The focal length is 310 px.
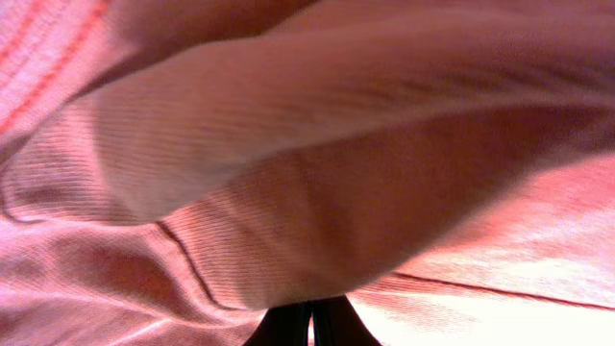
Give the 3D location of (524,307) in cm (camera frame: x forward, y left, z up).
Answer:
(11.3, -7.9, -4.9)

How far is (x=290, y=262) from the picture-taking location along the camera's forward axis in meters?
0.088

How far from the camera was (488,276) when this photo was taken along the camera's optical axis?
106 millimetres

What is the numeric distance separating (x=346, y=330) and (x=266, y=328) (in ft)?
0.050

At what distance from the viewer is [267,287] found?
0.291 ft

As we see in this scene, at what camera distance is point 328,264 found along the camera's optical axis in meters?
0.090

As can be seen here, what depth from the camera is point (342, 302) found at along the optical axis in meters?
0.070

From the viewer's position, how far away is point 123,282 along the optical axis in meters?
0.106

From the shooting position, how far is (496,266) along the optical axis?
0.344 feet

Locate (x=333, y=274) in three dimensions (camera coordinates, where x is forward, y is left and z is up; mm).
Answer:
(91, -7, -30)

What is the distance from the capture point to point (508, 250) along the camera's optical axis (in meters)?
0.102

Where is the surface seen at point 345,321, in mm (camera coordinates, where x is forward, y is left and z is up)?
(61, -7, -29)

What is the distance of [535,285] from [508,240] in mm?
24

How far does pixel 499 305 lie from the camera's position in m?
0.114
